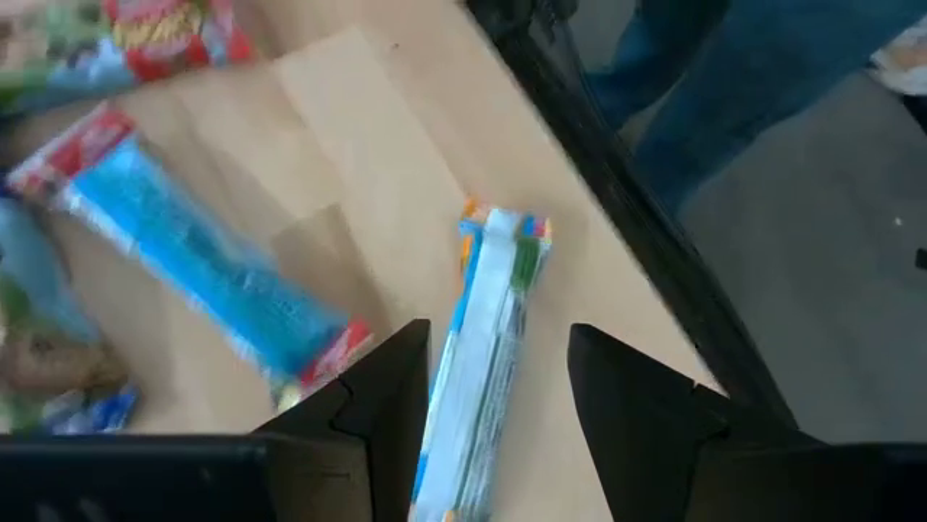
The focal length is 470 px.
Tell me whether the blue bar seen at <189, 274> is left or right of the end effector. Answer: Left.
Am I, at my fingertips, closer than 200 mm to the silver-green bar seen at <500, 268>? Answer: Yes.
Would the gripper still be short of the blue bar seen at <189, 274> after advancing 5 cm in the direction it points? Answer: Yes.
